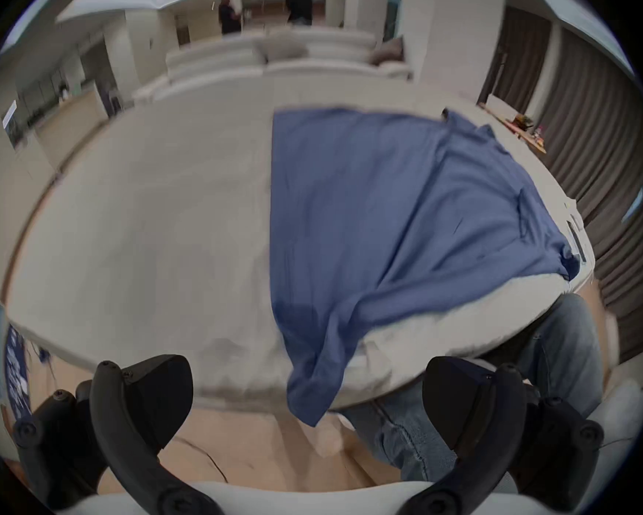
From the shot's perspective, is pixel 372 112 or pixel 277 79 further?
pixel 277 79

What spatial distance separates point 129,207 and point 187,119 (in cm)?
30.3

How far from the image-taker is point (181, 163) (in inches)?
10.65

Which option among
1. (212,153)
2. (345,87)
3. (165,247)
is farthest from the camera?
(345,87)

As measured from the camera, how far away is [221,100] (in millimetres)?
428

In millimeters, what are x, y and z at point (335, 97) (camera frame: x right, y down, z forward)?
(40, -397, 421)

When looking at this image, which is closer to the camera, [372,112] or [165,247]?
[165,247]

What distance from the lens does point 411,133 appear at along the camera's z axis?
1.107ft

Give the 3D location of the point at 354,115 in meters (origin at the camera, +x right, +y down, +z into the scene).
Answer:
(0.071, -0.286, 0.356)

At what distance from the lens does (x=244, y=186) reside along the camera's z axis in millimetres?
247

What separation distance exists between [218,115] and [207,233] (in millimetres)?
342

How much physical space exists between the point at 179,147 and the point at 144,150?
0.407 ft

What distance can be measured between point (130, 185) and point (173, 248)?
18.7 cm

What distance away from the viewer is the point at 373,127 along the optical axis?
0.34 m

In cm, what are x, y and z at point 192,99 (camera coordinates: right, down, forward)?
(-41.8, -52.5, 46.9)

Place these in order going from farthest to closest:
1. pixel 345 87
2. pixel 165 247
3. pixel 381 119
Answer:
pixel 345 87 > pixel 381 119 > pixel 165 247

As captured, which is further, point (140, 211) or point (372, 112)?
point (372, 112)

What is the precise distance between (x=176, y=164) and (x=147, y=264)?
0.18m

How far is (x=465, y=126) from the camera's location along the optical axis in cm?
41.6

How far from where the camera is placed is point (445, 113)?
17.65 inches

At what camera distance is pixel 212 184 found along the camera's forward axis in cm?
24.4

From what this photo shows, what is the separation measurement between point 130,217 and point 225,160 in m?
0.17

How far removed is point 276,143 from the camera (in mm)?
300
